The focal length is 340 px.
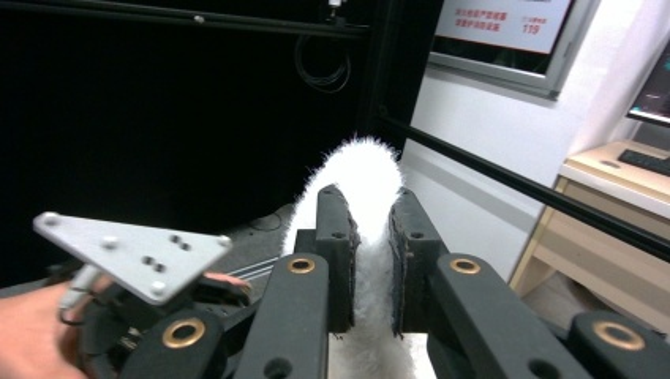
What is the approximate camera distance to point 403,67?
1.319m

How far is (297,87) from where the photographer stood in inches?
57.70

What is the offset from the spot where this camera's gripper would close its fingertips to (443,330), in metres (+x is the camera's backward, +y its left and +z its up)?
(0.042, -0.014, -0.023)

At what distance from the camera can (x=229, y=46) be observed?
4.026 ft

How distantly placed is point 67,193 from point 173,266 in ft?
4.098

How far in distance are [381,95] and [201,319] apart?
1.421 m

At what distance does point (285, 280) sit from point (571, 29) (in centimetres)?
134.2

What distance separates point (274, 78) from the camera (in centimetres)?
138.7

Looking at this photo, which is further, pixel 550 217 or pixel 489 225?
pixel 489 225

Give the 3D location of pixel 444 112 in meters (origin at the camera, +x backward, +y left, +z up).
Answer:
(-1.505, -0.484, 0.335)

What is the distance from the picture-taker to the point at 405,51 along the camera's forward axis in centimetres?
128.8

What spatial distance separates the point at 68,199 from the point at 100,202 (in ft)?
0.312

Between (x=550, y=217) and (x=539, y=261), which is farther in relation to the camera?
(x=539, y=261)

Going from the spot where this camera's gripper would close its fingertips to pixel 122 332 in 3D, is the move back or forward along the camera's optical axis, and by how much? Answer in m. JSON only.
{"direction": "forward", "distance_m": 0.084}

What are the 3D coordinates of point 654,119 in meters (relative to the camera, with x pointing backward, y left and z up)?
(-1.252, -1.175, 0.257)

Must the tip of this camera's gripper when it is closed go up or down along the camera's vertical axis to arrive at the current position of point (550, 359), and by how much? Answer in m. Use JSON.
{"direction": "down", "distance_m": 0.017}

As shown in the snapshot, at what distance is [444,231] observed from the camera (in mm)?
1653

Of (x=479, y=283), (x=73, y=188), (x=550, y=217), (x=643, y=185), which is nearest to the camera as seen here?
(x=479, y=283)

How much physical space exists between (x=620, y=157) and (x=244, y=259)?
1.583m

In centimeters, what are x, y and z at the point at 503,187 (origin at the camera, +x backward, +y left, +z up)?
(-137.2, -67.7, 0.8)

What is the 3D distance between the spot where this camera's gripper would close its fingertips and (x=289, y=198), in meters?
1.727

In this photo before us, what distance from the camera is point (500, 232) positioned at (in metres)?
1.419

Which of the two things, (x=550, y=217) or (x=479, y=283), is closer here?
(x=479, y=283)

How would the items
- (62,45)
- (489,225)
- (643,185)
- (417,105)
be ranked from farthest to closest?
(417,105)
(489,225)
(643,185)
(62,45)

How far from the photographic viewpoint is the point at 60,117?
1.027m

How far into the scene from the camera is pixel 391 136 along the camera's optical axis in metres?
1.495

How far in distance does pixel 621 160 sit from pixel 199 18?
1.457 m
